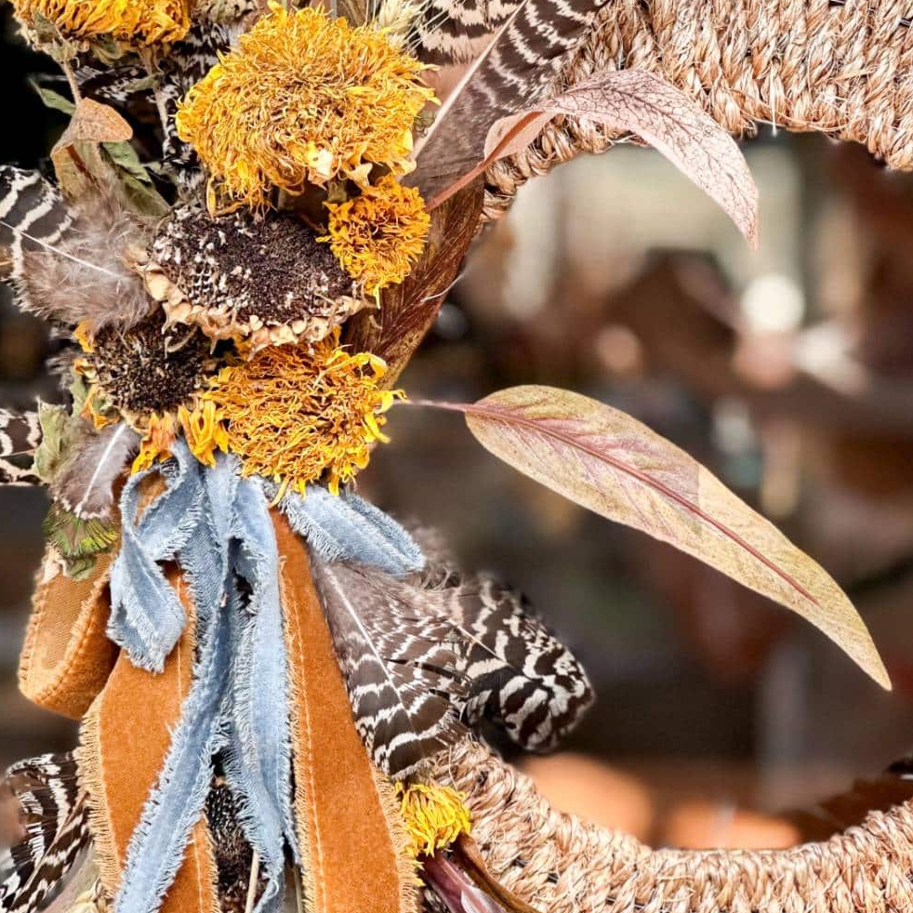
[INFO] width of the rust colored ribbon seen at (68,642) in scene: 2.7 cm
[INFO] the narrow elongated leaf seen at (663,500) longest visible dimension: 14.1 cm
